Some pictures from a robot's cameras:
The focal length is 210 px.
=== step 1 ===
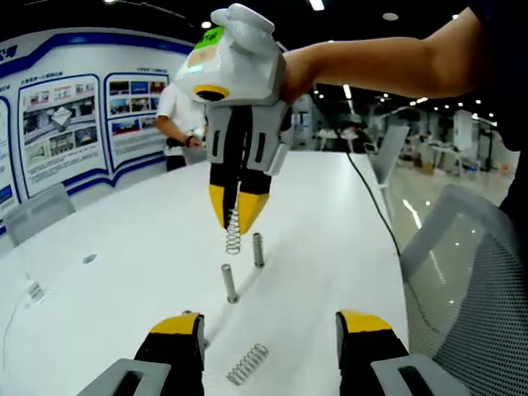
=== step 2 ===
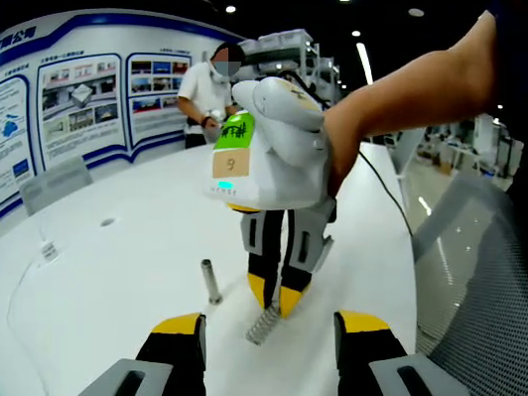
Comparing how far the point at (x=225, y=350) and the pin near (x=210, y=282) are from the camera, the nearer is the point at (x=225, y=350).
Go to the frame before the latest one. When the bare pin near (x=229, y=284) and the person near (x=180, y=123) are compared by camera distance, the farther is the person.
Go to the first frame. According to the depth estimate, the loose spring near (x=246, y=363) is 164mm from the camera.
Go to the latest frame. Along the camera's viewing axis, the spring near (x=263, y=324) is 183mm out.
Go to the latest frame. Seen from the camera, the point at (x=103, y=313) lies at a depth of 178mm.
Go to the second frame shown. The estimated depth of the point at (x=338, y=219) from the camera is 389mm.
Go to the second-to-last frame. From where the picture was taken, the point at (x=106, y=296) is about 248mm away.
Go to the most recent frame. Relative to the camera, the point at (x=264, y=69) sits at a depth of 3006mm.
